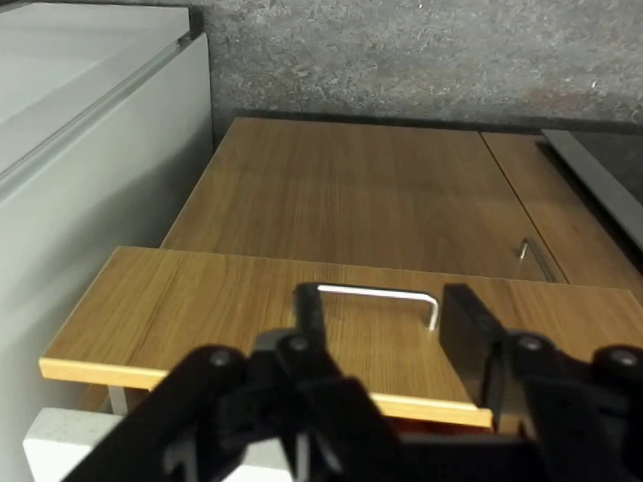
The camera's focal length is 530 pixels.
From this vantage point, how far off is the white panel near (69, 227)? Measure in centimeters.

53.0

Based on this photo, what's the distance between point (250, 397) and the white panel near (69, 227)? Measure in centimeters.

48.4

What is the direct line distance between point (525, 235) and point (256, 291)? Measure in centimeters.

40.4

depth from camera for point (525, 235)
Measure in centimeters.

67.9

please estimate depth for point (256, 291)
Measure in centimeters.

41.5

Determine the distance from point (273, 194) to point (261, 64). Measure in centimeters.

44.2

